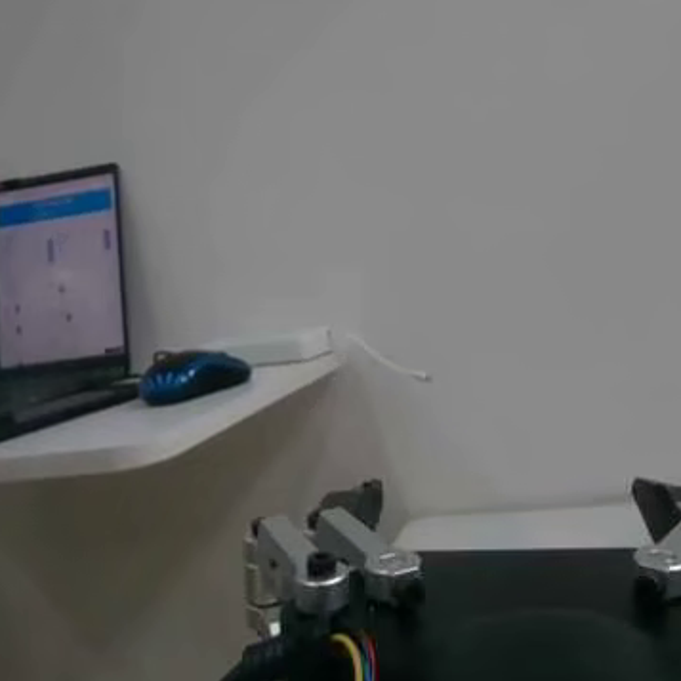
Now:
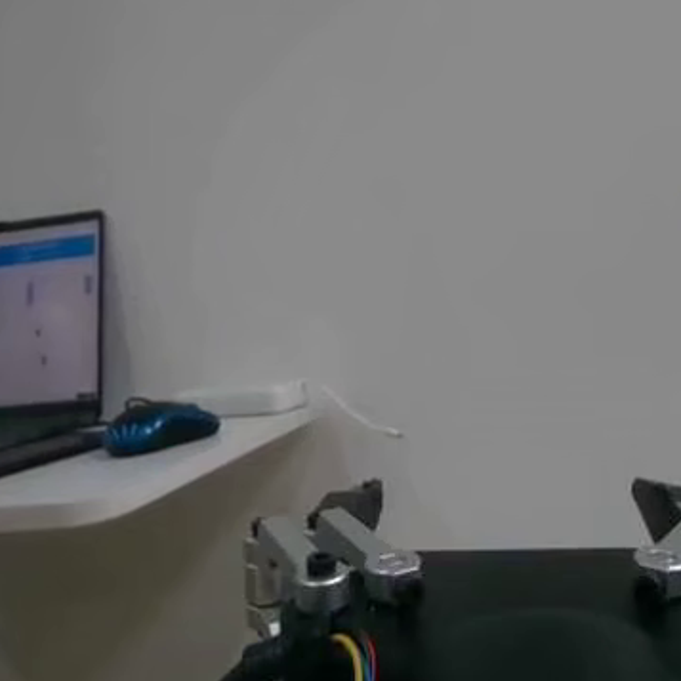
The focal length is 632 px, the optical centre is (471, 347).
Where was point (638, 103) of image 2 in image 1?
[661, 28]
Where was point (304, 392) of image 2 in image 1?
[329, 338]
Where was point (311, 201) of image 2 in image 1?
[327, 144]
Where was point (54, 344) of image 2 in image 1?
[78, 300]
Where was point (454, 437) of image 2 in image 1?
[481, 379]
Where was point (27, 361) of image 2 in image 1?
[53, 318]
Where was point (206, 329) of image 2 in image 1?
[228, 279]
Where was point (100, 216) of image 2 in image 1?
[114, 170]
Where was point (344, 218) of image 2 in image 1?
[361, 161]
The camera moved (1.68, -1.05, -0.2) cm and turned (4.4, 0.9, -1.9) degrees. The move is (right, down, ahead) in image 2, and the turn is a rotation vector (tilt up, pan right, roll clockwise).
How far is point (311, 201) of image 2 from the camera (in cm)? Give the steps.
In image 1: (327, 144)
Lens distortion: small
With the camera's turn undone = (327, 144) rotated by (-4.4, -0.9, 1.9) degrees = (326, 191)
Shift in x = 326 − 311 = 15 px
Pixels from centre = 326 − 471 = -145 px
Depth = (focal length × move right − pixels from centre × move ahead) ÷ shift = (632 × 1.68 − (-145) × (-0.2)) ÷ 15 = (1061.76 − 29) ÷ 15 = 1032.76 ÷ 15 = 68.9 cm
